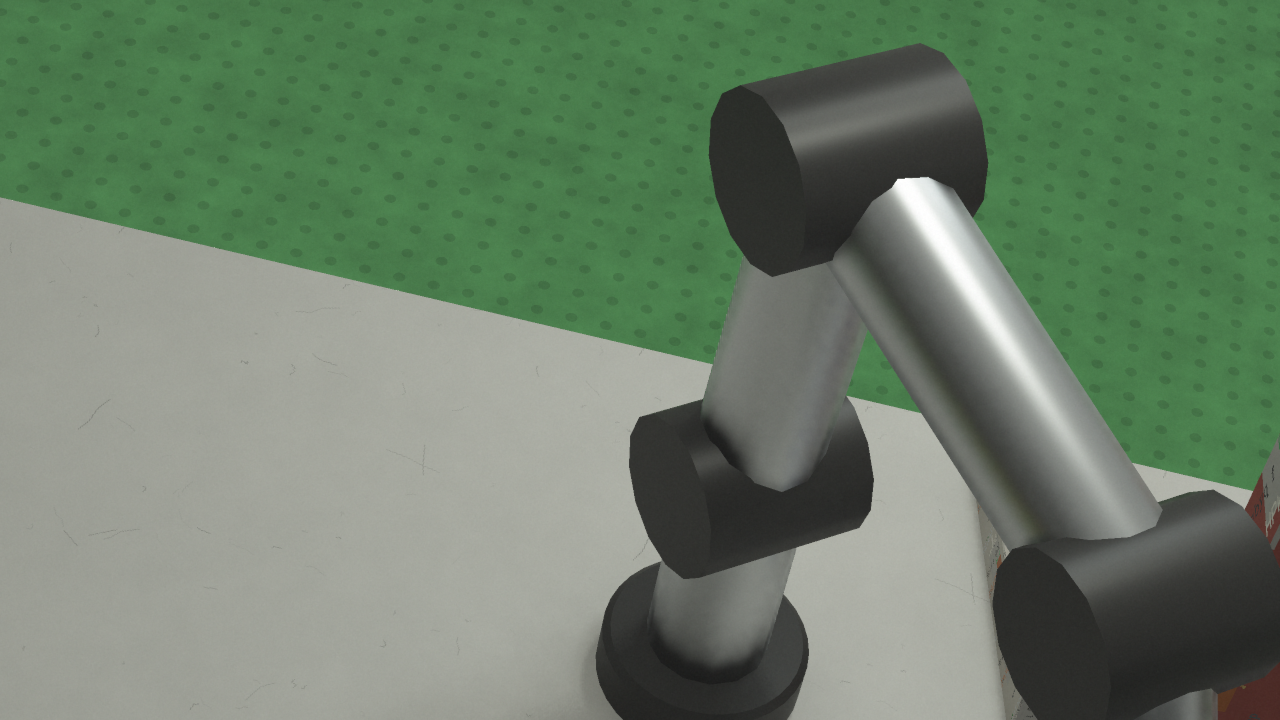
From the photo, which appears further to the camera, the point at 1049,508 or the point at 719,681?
the point at 719,681

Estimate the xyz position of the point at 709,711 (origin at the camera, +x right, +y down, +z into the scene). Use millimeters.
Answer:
(37, 187, 1537)

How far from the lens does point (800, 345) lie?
1349mm

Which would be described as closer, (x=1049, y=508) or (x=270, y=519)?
(x=1049, y=508)

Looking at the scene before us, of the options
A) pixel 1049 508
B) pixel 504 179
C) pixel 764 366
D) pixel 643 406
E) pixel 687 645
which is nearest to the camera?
pixel 1049 508

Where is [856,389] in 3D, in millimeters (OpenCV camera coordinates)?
(214, 29, 2866)

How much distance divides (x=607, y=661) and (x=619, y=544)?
0.110 m

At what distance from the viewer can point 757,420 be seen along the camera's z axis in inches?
54.90

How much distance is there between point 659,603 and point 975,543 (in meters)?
0.243

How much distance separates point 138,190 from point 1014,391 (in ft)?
5.914

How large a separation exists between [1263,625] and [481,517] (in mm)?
550

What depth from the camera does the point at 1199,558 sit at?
1224 mm

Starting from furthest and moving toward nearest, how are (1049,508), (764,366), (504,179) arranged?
(504,179)
(764,366)
(1049,508)

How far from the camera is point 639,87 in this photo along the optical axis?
312.5 cm

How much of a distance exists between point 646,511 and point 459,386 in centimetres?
26.4

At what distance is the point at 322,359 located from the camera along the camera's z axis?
1.715 meters

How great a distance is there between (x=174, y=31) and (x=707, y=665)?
1.708 meters

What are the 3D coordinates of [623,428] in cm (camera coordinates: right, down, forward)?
(-1.0, 4.1, 171.2)

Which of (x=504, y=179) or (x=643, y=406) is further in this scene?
(x=504, y=179)

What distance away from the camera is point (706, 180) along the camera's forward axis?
304.1 cm

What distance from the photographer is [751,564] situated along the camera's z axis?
4.843ft

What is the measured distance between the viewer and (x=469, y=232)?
2937mm

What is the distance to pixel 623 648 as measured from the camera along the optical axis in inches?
61.30
